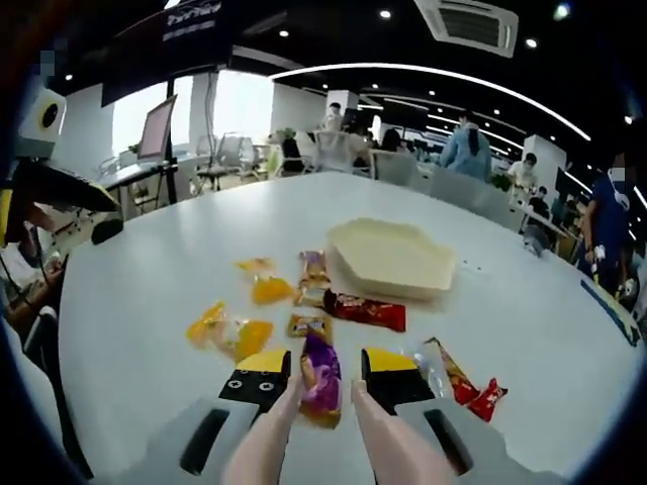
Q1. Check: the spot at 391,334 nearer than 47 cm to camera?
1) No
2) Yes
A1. 2

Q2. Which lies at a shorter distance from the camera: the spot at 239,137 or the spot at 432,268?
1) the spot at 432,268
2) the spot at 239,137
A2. 1

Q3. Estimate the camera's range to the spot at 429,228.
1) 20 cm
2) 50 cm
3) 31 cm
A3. 2

